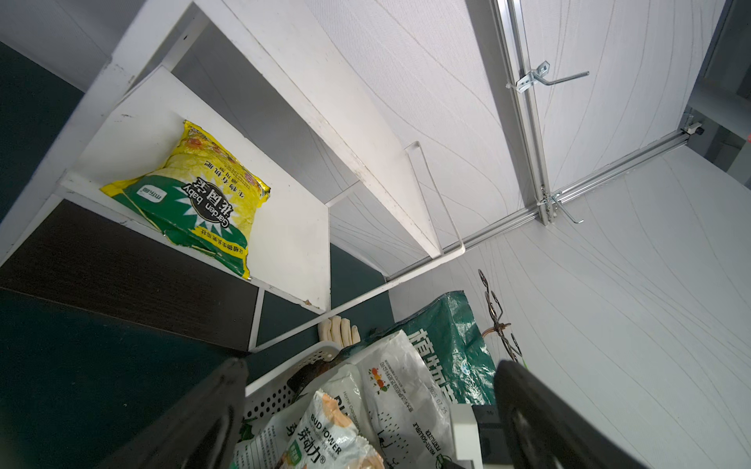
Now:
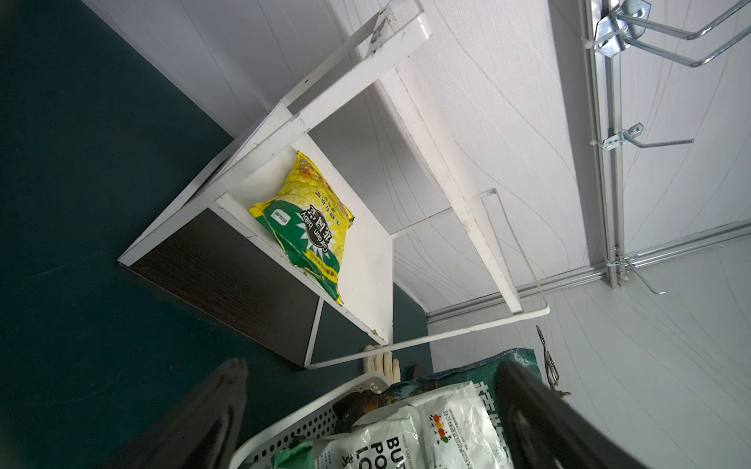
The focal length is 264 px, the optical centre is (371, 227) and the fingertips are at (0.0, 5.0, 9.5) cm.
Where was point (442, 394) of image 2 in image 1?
[377, 347]
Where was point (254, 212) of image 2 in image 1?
[108, 190]
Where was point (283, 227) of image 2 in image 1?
[156, 204]
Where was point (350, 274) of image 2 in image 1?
[268, 248]
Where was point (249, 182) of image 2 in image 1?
[112, 159]
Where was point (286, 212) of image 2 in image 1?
[161, 187]
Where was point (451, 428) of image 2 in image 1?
[389, 376]
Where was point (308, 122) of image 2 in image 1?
[129, 69]
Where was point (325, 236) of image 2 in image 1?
[223, 210]
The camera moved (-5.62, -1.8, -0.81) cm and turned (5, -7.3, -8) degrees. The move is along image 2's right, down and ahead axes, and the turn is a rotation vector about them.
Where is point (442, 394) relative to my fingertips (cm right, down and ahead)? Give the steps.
In image 1: (377, 347)
Lens distortion: small
With the camera's turn undone = (377, 347) rotated by (-5, 7.3, 8) degrees = (392, 379)
Parallax in x = 392 - 442 = -50 px
Pixels from centre = 392 - 371 = 21 px
Depth = (focal length * move right - pixels from centre * move ahead) / parallax = (264 * (-5.62) - 21 * (-0.81)) / (-50) = (-1483.68 - (-17.01)) / (-50) = -1466.67 / (-50) = 29.3 cm
Right of the camera ~ 7.9 cm
Down from the camera ~ 17.5 cm
Offset = (right, down, depth) - fingertips = (7.9, 17.5, 29.3) - (0.0, 5.0, 9.5) = (7.9, 12.5, 19.8) cm
Is that point where the fingertips would close? no
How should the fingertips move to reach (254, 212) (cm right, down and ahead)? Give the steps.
In image 1: (108, 190)
Lens distortion: small
With the camera's turn undone = (108, 190) rotated by (-5, 7.3, 8) degrees = (175, 186)
Parallax in x = 175 - 254 = -79 px
Pixels from centre = 175 - 371 = -196 px
Depth = (focal length * move right - pixels from centre * move ahead) / parallax = (264 * (-5.62) - (-196) * (-0.81)) / (-79) = (-1483.68 - 158.76) / (-79) = -1642.44 / (-79) = 20.8 cm
Right of the camera = (x - centre x) * depth / focal length = (254 - 371) * 20.8 / 264 = -9.2 cm
Down from the camera = (y - centre y) * depth / focal length = (212 - 227) * 20.8 / 264 = -1.2 cm
Offset = (right, down, depth) - fingertips = (-9.2, -1.2, 20.8) - (0.0, 5.0, 9.5) = (-9.2, -6.2, 11.3) cm
Is that point where the fingertips would close? no
